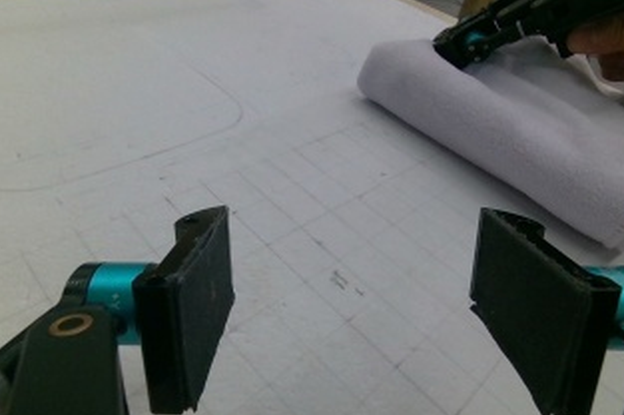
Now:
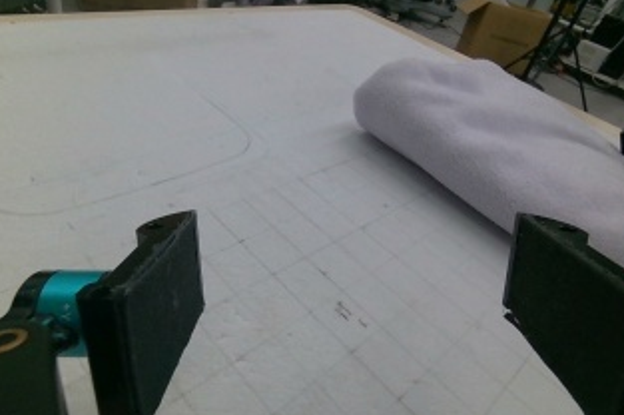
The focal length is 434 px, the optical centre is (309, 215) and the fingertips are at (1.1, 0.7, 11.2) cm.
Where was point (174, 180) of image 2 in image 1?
[165, 153]
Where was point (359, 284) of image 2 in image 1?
[356, 253]
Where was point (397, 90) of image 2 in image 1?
[403, 63]
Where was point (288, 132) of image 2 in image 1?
[282, 102]
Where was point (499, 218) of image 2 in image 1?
[511, 179]
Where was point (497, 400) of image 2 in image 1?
[496, 365]
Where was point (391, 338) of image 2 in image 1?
[389, 306]
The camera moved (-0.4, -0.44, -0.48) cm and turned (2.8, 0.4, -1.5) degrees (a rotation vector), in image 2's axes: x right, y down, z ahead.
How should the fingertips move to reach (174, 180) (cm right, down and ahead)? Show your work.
Same point in image 1: (165, 153)
Lens distortion: small, but the point shifts too little to triangulate reliably
Depth ≈ 22.2 cm
Right of the camera = (x - centre x) * depth / focal length = (174 - 309) * 22.2 / 434 = -6.9 cm
Down from the camera = (y - centre y) * depth / focal length = (180 - 215) * 22.2 / 434 = -1.8 cm
From the fingertips = (right, down, depth) - fingertips = (-6.9, -1.8, 22.2) - (1.1, 0.7, 11.2) = (-8.0, -2.5, 11.0) cm
Would closing now pinch that exact spot? no
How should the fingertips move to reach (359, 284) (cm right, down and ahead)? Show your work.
Same point in image 1: (356, 253)
Lens distortion: small
Without the rotation = (356, 253) rotated by (-2.8, -0.4, 1.5) degrees = (352, 276)
Shift in y = 276 - 284 = -8 px, too small to triangulate
Depth ≈ 19.2 cm
Right of the camera = (x - centre x) * depth / focal length = (359 - 309) * 19.2 / 434 = 2.2 cm
Down from the camera = (y - centre y) * depth / focal length = (284 - 215) * 19.2 / 434 = 3.1 cm
From the fingertips = (right, down, depth) - fingertips = (2.2, 3.1, 19.2) - (1.1, 0.7, 11.2) = (1.1, 2.4, 8.0) cm
Would closing now pinch that exact spot? no
